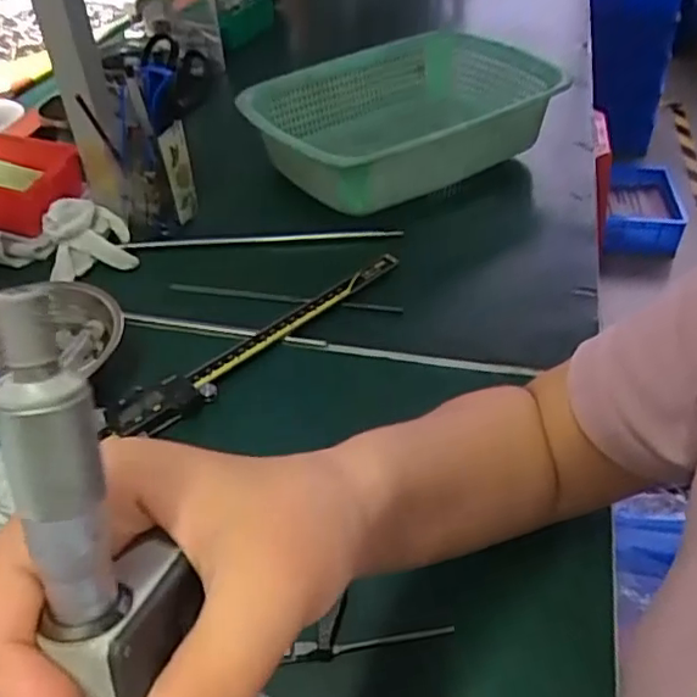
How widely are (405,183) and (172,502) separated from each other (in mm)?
500

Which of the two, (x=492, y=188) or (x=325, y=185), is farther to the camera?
(x=492, y=188)

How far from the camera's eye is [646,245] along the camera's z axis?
1.665m

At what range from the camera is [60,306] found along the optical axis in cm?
50.5

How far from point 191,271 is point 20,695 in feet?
1.653

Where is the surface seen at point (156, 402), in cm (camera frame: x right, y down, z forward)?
(-12.8, 3.6, 46.1)

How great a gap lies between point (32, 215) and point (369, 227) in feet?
0.993

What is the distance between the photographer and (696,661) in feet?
0.758

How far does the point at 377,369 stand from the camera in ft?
1.644

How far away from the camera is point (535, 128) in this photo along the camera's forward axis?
0.685 metres

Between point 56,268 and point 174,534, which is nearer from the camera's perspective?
point 174,534

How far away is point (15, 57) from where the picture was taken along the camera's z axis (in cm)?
94.3

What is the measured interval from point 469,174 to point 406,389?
276mm

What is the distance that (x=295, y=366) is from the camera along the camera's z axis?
50.4 cm

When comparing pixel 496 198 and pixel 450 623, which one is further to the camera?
pixel 496 198

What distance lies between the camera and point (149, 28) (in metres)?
0.873

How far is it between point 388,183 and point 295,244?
99mm

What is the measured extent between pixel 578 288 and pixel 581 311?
0.029 metres

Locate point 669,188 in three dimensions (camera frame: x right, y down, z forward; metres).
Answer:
(0.760, -0.379, 1.639)

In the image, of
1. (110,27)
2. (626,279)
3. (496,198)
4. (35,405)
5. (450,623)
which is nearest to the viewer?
(35,405)

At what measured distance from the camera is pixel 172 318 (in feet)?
1.785

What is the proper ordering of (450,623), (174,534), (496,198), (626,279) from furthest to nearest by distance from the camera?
(626,279) > (496,198) > (450,623) > (174,534)

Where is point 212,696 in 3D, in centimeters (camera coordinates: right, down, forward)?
(-3.0, 7.6, 15.1)
